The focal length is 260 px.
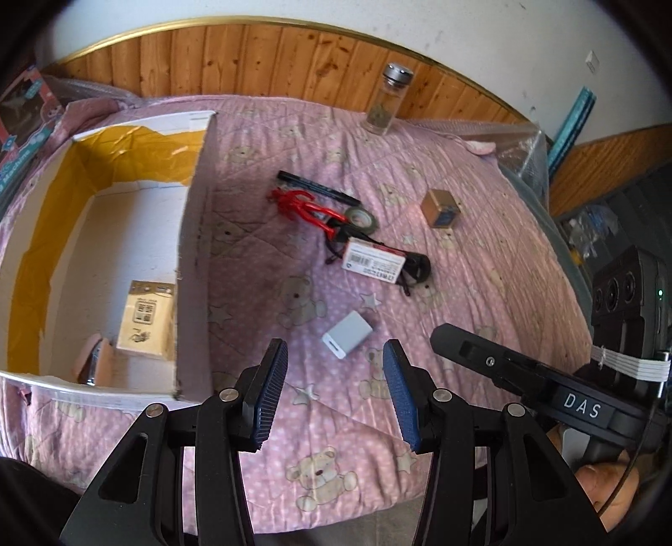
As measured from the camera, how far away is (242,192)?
343 mm

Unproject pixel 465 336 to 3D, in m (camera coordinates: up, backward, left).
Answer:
(-0.032, -0.126, -0.073)

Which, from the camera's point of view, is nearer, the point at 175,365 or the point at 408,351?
the point at 175,365

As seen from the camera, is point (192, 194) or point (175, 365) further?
point (192, 194)

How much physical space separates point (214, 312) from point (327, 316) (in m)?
0.12

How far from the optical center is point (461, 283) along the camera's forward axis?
0.36 meters

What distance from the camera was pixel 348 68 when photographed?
50.7 centimetres

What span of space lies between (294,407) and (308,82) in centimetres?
70.3

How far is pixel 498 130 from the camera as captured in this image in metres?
0.68

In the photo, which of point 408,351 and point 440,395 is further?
point 408,351

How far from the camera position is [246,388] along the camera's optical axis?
0.08 m

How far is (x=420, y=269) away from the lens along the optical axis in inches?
12.94

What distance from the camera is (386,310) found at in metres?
0.30

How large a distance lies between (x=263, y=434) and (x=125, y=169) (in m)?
0.39

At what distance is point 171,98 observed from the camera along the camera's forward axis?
450 mm

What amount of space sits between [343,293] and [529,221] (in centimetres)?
65.1

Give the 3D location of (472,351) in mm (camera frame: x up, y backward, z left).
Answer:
(-39, -121, -75)

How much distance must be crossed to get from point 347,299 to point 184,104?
2.000ft

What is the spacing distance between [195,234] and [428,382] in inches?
7.76

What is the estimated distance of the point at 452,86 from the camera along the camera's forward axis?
558mm

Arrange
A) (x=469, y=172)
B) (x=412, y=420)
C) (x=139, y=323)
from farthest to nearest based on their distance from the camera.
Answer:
(x=469, y=172)
(x=139, y=323)
(x=412, y=420)

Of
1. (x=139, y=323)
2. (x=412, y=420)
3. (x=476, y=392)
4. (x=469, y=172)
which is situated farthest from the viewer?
(x=469, y=172)

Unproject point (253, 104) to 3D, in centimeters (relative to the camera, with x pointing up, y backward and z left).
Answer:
(41.9, -50.1, 19.0)
